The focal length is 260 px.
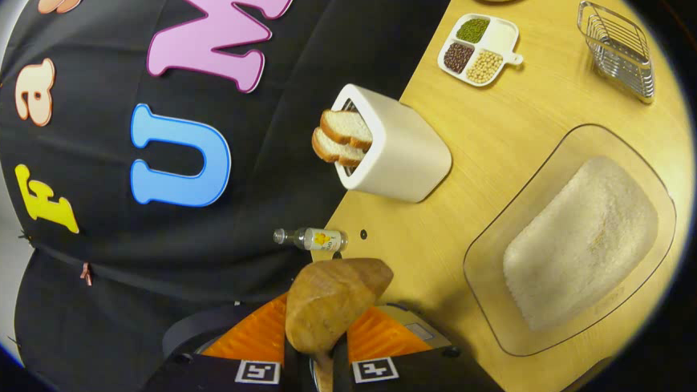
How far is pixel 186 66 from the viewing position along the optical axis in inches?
17.04

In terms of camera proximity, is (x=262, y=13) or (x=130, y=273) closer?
(x=262, y=13)

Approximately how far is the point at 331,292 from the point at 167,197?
0.766 m

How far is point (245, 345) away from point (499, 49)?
1.633 ft

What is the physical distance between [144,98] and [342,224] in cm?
68.2

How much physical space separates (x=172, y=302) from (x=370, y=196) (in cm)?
98.6

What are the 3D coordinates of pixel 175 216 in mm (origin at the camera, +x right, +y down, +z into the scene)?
(-555, 85, 693)

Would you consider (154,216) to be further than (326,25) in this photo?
Yes

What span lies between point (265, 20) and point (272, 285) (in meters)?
1.068

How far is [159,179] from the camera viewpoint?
59.6 cm

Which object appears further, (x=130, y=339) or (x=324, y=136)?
(x=130, y=339)

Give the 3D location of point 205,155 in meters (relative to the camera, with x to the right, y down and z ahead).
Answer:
(-0.377, -0.120, 0.599)

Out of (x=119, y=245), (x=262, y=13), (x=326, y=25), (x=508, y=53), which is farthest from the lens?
(x=119, y=245)

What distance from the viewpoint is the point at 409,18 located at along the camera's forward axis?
0.499 metres

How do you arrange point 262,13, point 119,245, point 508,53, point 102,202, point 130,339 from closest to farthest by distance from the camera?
point 508,53
point 262,13
point 102,202
point 119,245
point 130,339

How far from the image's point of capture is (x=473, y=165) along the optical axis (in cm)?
37.7

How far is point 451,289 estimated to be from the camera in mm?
375

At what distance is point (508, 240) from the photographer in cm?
29.2

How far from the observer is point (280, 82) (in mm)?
540

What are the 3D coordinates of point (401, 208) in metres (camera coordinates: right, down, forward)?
(0.111, 0.031, 0.528)

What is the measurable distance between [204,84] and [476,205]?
0.633 metres

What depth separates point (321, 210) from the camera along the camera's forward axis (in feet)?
2.725

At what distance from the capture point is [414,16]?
1.634 feet
